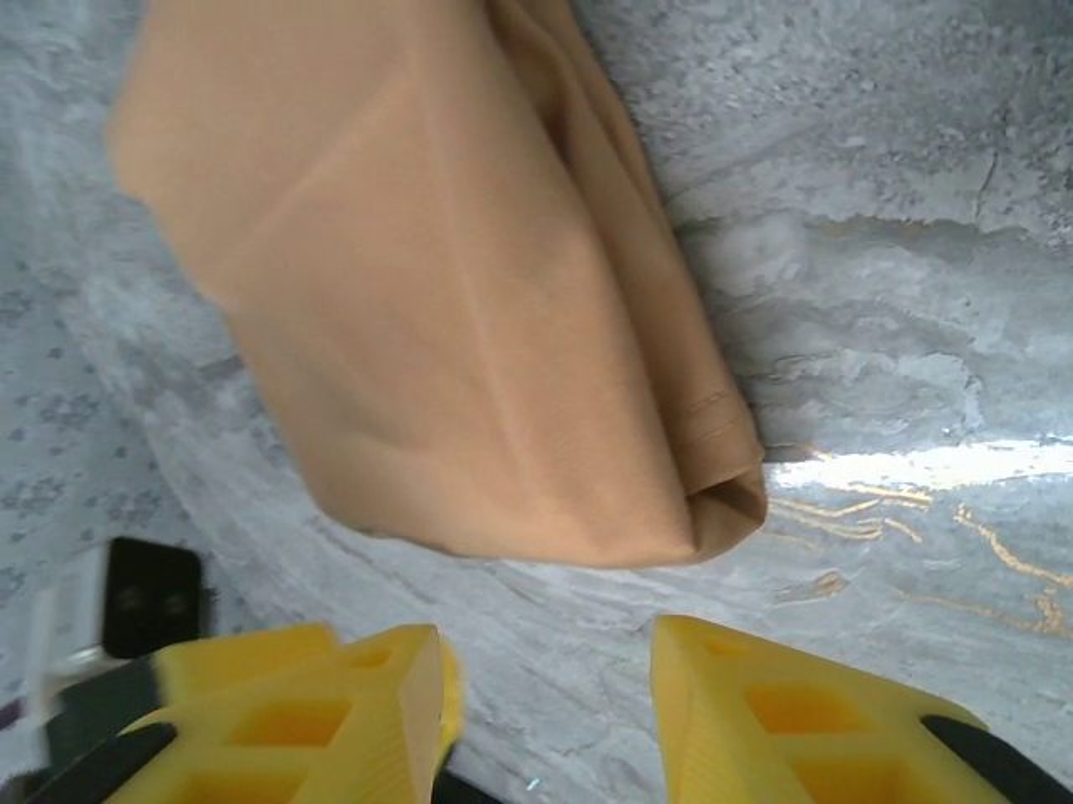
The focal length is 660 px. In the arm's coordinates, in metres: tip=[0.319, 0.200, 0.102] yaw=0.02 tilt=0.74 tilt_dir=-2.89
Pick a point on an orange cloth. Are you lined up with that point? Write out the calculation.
Orange cloth: at (493, 283)
Spot straight below the gripper: (801, 390)
Gap right in the image ≈ -0.055 m
Gap up in the image ≈ 0.025 m
Image right, in the arm's axes = (cos(yaw), sin(yaw)) = (cos(0.02), sin(0.02)) = (1.000, 0.020)
Image up, in the arm's axes = (-sin(yaw), cos(yaw)) = (-0.020, 1.000)
Move = gap right × image right + gap up × image up = -0.055 × (1.000, 0.020) + 0.025 × (-0.020, 1.000) = (-0.056, 0.024) m
New position = tip + move = (0.319, 0.200) + (-0.056, 0.024) = (0.263, 0.224) m
Distance to move = √((-0.056)² + 0.024²) = 0.061 m
Lined up (within 0.02 m)? 0.061 ≥ 0.02, so no
